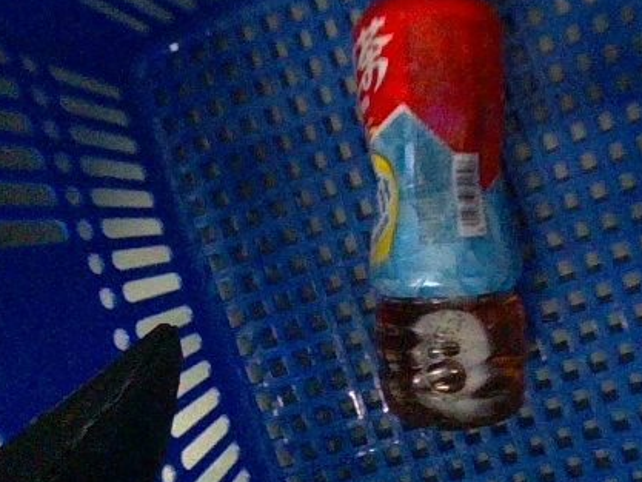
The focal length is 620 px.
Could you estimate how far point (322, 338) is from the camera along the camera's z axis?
1.042 feet

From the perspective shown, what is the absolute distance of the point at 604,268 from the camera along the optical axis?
0.285 metres

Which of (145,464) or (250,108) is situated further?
(250,108)

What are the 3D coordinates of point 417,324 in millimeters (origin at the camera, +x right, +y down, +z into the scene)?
(40, 34, 249)

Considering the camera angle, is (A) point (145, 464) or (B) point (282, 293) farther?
(B) point (282, 293)

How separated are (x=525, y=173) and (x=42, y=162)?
21.4 cm

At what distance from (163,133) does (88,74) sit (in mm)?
47

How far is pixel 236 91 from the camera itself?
32.3 cm

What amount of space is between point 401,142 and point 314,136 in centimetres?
7.7

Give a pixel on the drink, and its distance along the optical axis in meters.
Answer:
(438, 176), 0.244 meters

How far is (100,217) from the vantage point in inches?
10.93

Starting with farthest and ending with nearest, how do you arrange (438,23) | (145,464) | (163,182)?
(163,182) → (438,23) → (145,464)

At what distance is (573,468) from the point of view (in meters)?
0.294

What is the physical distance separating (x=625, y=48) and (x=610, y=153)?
0.050m

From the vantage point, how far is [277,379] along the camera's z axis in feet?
1.062

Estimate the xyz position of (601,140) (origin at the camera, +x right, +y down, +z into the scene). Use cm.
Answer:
(13.4, -4.8, 28.1)

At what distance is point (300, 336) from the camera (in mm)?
320

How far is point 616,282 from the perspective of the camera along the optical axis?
0.933 ft
